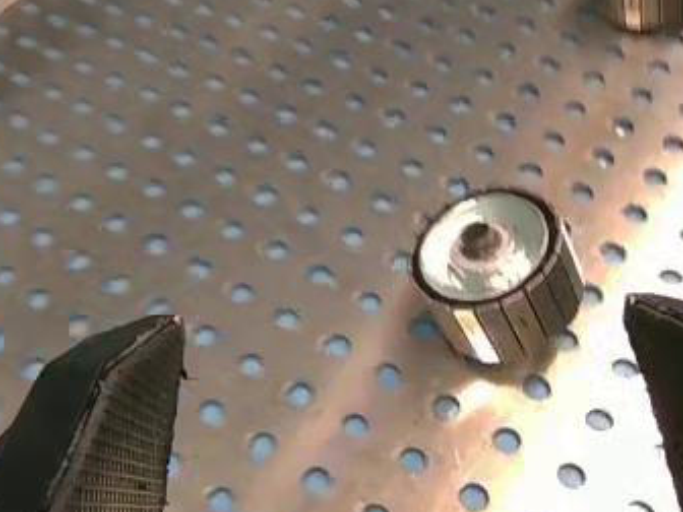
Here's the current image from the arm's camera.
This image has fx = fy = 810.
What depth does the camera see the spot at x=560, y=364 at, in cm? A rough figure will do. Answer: 21
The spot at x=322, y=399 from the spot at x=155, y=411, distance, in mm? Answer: 117
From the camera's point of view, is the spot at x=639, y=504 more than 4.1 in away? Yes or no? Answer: Yes.
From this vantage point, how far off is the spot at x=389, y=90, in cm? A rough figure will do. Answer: 28
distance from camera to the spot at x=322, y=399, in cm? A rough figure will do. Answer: 21
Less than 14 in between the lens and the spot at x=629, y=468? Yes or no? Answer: Yes.
